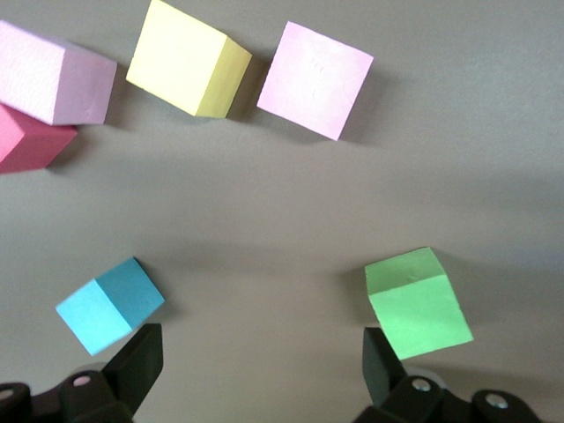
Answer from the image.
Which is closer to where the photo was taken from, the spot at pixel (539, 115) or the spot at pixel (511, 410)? the spot at pixel (511, 410)
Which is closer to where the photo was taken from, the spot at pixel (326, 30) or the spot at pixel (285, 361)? the spot at pixel (326, 30)
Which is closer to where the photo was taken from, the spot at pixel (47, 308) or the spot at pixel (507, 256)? the spot at pixel (507, 256)
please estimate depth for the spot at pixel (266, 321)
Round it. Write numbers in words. thirty-five centimetres
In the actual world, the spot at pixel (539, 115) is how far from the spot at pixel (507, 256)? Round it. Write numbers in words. twelve centimetres
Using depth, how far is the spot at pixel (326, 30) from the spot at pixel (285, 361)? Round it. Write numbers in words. thirty-two centimetres
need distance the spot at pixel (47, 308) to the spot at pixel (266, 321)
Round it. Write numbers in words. twenty-seven centimetres
